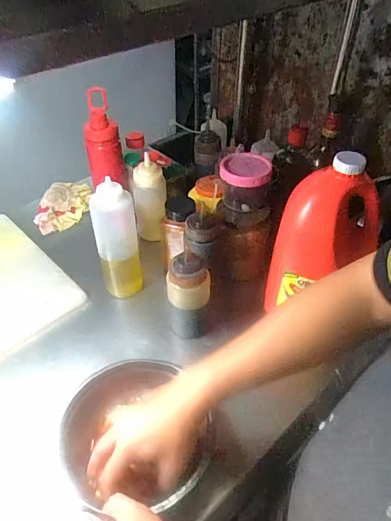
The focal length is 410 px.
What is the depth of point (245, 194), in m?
0.670
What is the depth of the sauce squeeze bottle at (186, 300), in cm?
64.9
